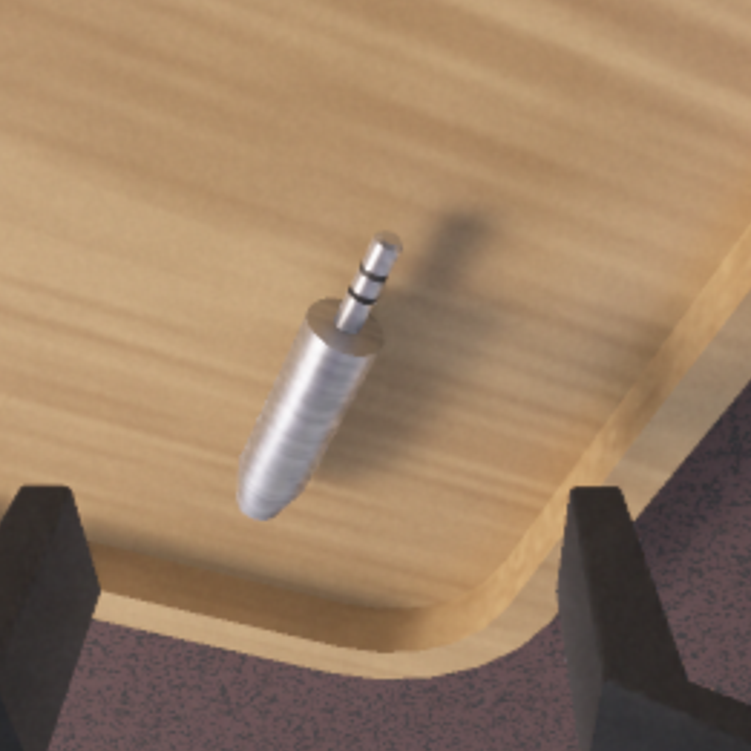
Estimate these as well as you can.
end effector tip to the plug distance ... 2.0 centimetres
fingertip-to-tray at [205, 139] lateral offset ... left 1.3 centimetres
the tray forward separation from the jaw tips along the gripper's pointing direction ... 2.7 centimetres
